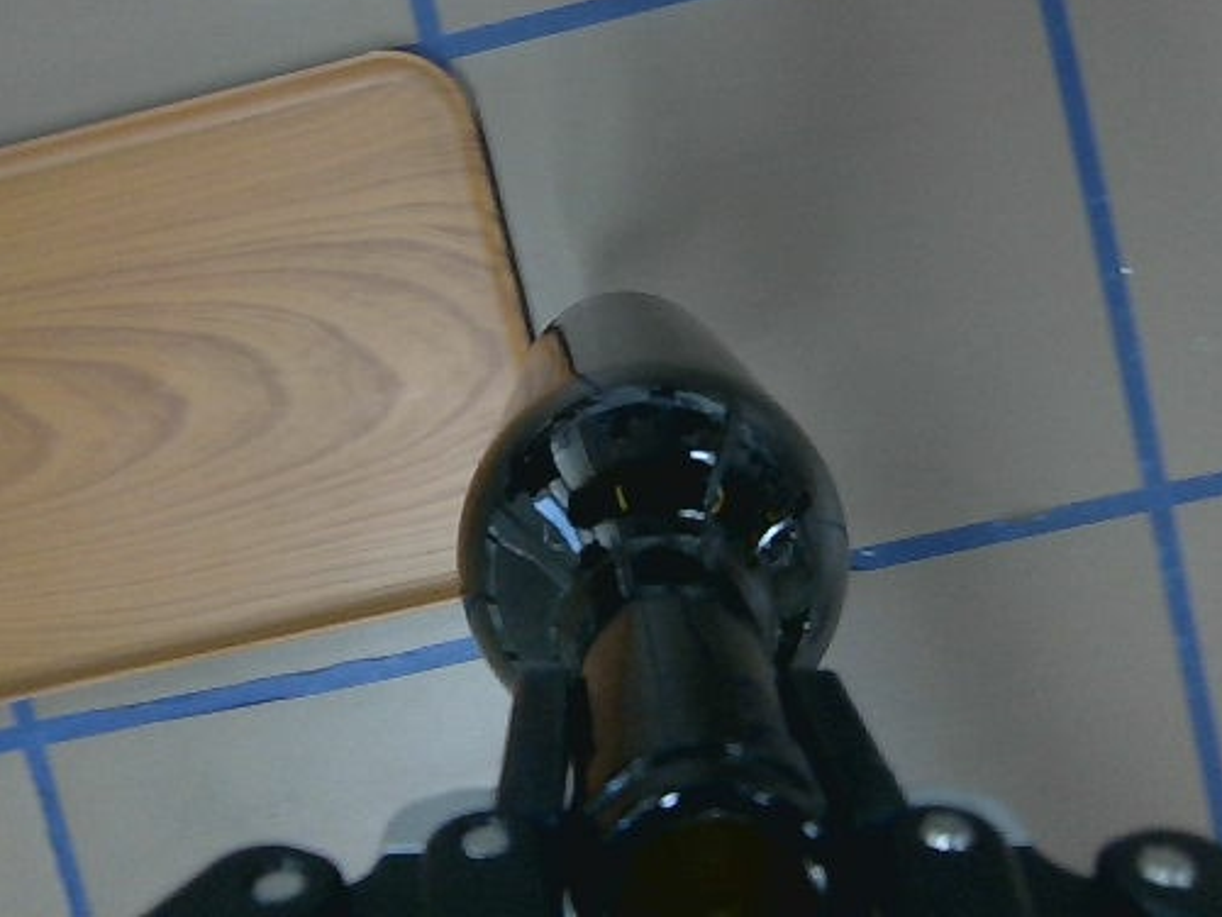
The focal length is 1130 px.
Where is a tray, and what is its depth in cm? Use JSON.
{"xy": [157, 379], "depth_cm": 46.8}
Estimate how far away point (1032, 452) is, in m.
0.458
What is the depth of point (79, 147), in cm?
46.0
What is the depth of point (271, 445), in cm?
46.8
